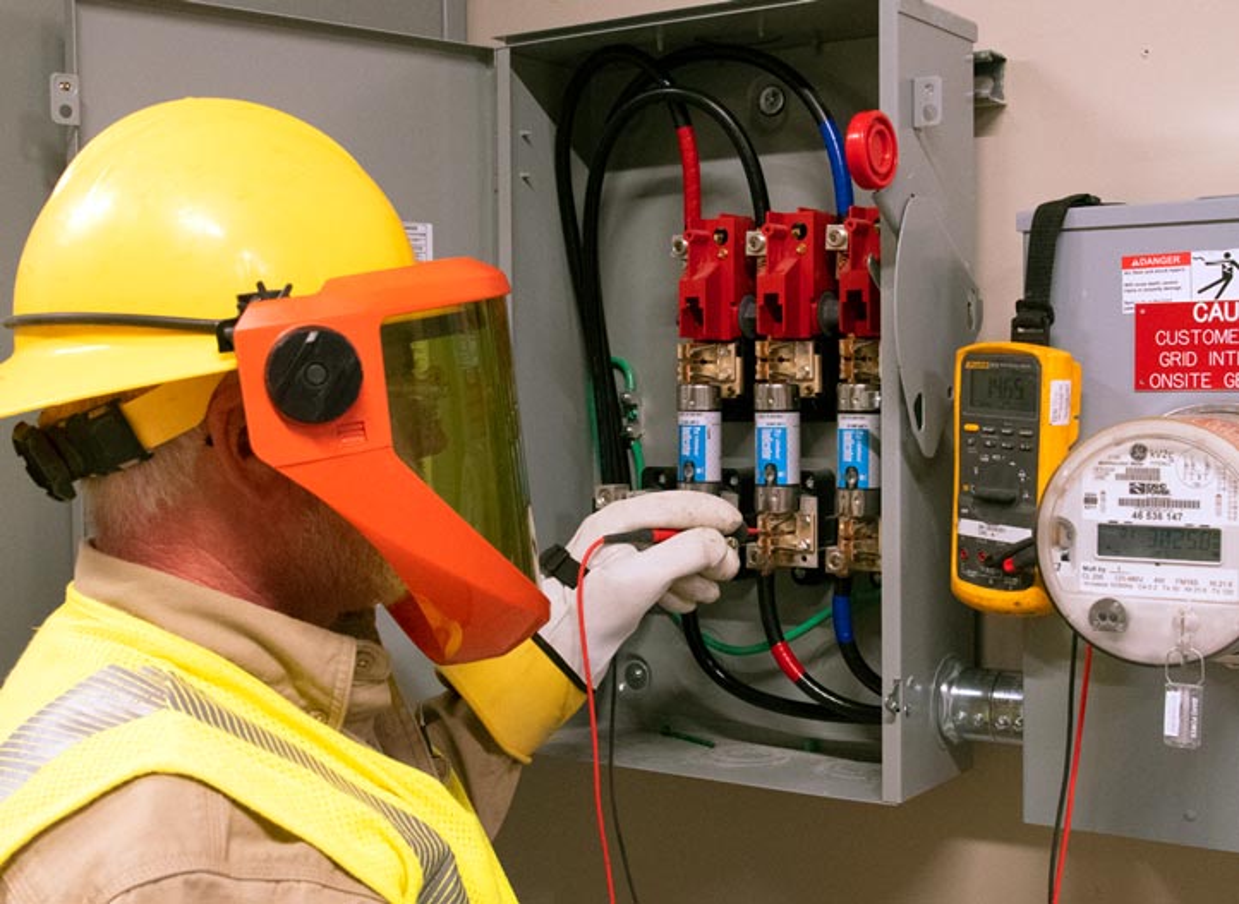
the orange face shield at x=407, y=438 distance from lens: 141 centimetres
camera-nearest of the clear visor lens at x=464, y=419 and the white glove at x=640, y=572: The clear visor lens
depth of the yellow multimeter at x=1006, y=469: 164 centimetres
depth reading for the point at x=371, y=47: 189 centimetres
the point at x=38, y=565 camera range: 178 centimetres
the point at x=349, y=590 observed depth: 146 centimetres
